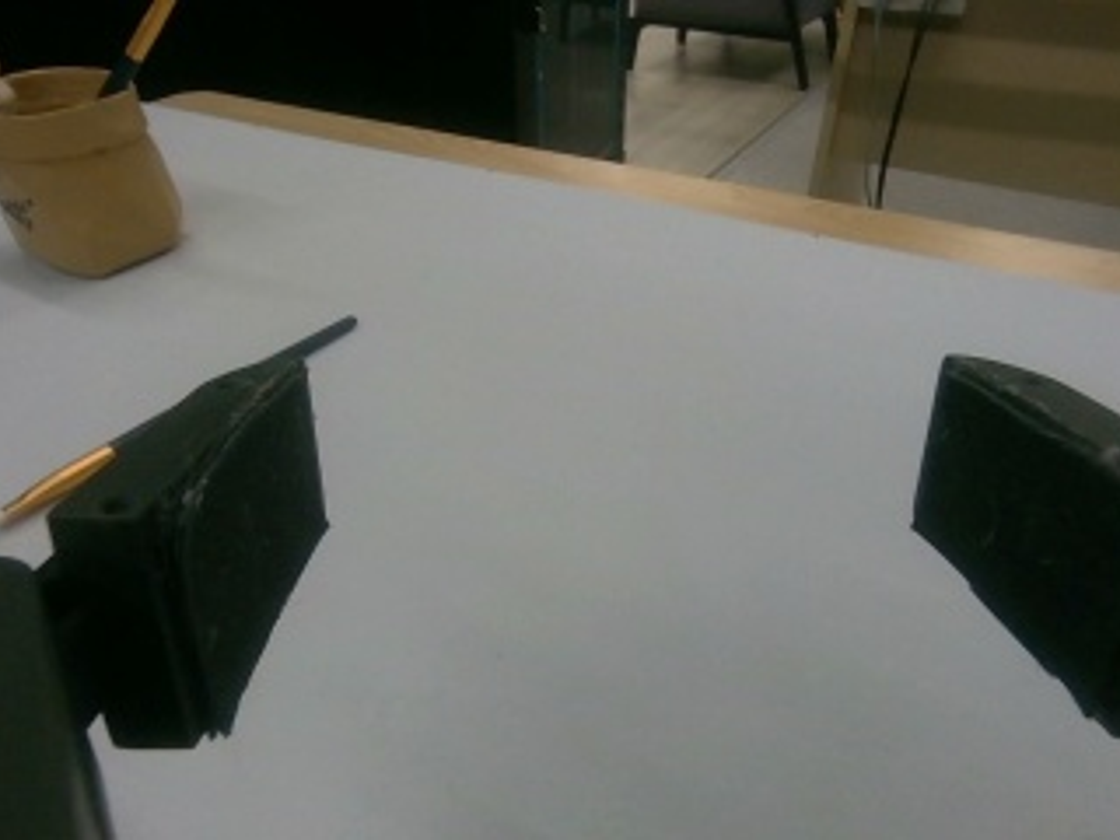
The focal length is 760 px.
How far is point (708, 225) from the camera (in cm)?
40.5
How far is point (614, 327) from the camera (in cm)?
32.5
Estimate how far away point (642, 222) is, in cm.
40.9
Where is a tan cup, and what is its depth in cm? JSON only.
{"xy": [68, 155], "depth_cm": 33.1}
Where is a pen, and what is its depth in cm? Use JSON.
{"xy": [19, 505], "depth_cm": 23.5}
